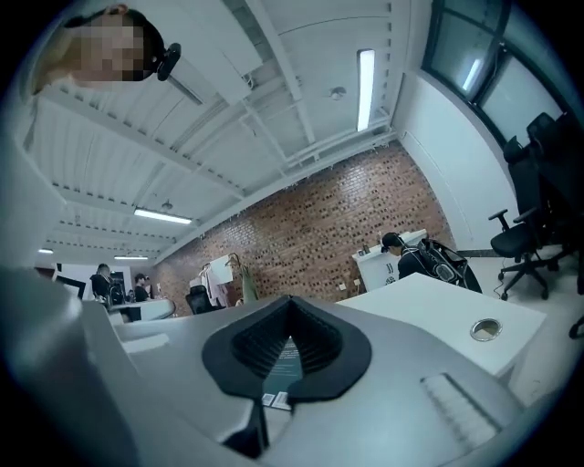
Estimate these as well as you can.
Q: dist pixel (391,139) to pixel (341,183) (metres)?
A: 1.410 metres.
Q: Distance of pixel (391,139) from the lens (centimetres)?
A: 200.1 centimetres.
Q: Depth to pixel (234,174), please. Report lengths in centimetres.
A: 238.0 centimetres.
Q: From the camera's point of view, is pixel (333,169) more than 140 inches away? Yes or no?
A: No.
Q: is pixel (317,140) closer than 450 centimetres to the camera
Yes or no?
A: Yes.
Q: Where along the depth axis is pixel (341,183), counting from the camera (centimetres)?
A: 225.5 centimetres.
